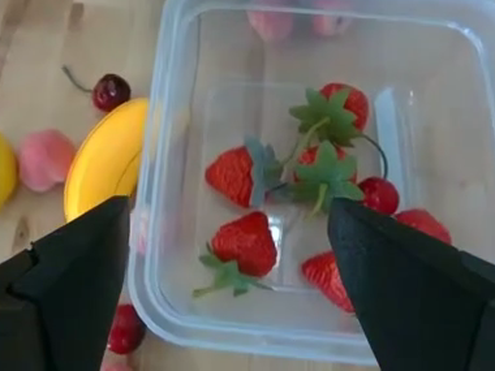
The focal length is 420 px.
Which side of the cherry at pixel (112, 90), right or left in the image, would need padding to protect it from a sideways knock against the red strawberry at pixel (321, 271)? -> right
A curtain drawn sideways across the camera's view hides the cherry at pixel (112, 90) sooner than the red strawberry at pixel (321, 271). Was it drawn from the left or right? -> left
